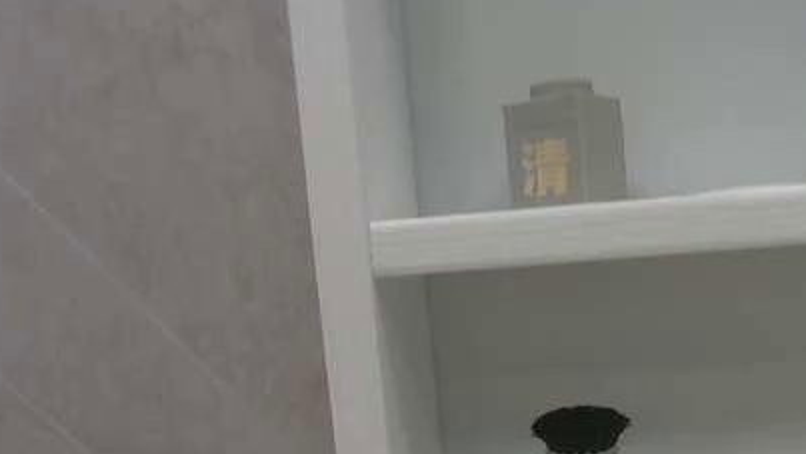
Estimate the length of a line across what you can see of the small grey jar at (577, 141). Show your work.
Real size ≈ 4.3 cm
Edges: (507, 146), (623, 138)
Apparent size = sqrt((623 - 507)^2 + (146 - 138)^2) = 116 px
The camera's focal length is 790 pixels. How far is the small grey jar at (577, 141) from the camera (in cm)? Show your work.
Depth = focal length * real size / apparent size = 790 * 4.3 / 116 = 29.3 cm
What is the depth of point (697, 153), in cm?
32.3
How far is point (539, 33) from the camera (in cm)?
32.1
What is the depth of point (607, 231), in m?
0.24
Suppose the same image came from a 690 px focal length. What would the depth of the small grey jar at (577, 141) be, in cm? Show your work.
Depth = focal length * real size / apparent size = 690 * 4.3 / 116 = 25.6 cm
